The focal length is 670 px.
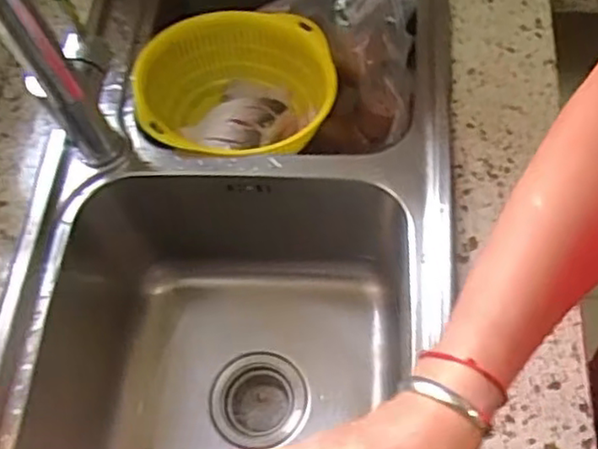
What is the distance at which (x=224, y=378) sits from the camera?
0.776 meters

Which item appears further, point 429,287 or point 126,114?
point 126,114

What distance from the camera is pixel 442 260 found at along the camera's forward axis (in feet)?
1.941

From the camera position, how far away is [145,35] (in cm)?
78.6

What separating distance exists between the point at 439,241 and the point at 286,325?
0.841 feet

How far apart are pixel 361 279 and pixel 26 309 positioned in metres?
0.358

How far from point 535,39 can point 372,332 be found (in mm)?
367

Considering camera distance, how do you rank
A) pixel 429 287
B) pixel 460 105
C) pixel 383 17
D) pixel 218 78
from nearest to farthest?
pixel 429 287, pixel 460 105, pixel 383 17, pixel 218 78

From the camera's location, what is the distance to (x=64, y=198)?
0.671 m

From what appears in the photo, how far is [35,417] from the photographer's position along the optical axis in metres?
0.624

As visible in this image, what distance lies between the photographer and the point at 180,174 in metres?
0.681

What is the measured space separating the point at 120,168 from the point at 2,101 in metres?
0.150

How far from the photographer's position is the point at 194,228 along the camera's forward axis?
0.741 metres

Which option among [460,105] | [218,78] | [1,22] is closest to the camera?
[1,22]

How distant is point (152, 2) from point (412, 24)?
0.308m

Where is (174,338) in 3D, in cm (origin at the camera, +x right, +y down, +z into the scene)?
(-14.5, 13.6, 79.3)

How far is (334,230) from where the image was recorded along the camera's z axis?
737 millimetres

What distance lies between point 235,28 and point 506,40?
1.021ft

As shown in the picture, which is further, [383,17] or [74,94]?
[383,17]

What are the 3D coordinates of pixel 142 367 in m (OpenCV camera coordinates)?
(-0.179, 0.167, 0.779)

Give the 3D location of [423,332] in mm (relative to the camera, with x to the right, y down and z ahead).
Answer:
(112, 97, 582)

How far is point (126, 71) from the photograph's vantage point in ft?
2.406

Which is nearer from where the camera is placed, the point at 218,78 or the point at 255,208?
the point at 255,208
